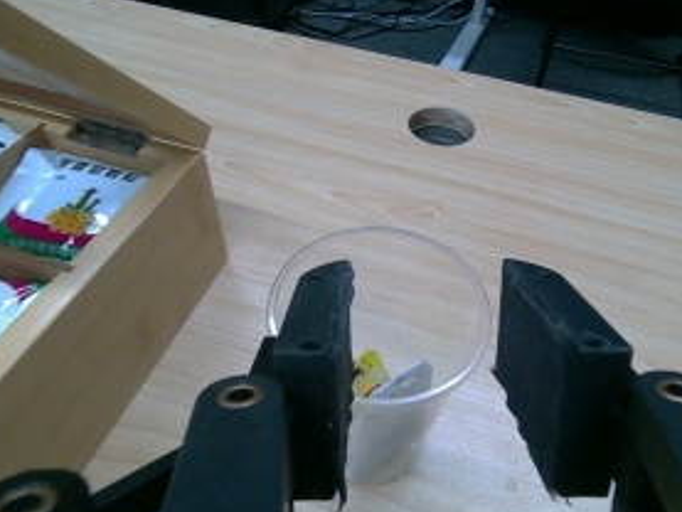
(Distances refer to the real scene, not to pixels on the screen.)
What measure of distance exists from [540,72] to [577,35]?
597 mm

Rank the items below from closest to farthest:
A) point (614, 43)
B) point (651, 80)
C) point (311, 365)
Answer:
point (311, 365), point (651, 80), point (614, 43)

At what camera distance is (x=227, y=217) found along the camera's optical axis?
1.073ft

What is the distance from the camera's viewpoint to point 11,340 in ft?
0.60

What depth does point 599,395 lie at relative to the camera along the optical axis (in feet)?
0.23

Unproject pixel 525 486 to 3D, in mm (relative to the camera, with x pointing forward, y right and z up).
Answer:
(221, 79, -98)

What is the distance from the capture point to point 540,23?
197.0 cm

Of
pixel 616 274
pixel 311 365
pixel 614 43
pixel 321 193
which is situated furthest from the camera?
pixel 614 43

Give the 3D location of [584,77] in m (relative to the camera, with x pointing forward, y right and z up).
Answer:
(1.735, 0.814, 0.596)

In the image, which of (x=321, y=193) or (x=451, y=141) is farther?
(x=451, y=141)

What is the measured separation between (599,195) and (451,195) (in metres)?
0.10

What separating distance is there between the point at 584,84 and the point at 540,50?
23.5cm

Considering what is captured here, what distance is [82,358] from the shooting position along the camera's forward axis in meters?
0.21

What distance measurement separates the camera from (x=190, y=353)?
0.26 meters

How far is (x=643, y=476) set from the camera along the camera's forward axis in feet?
0.21

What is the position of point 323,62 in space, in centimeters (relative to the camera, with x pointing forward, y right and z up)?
(45.3, -1.4, 16.2)

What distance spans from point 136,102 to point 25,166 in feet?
0.27

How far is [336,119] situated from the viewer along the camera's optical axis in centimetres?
39.9

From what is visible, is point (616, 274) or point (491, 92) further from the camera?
point (491, 92)

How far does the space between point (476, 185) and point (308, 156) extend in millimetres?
115

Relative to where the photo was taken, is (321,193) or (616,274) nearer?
(616,274)

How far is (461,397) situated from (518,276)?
0.17 meters

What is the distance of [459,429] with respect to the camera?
238mm
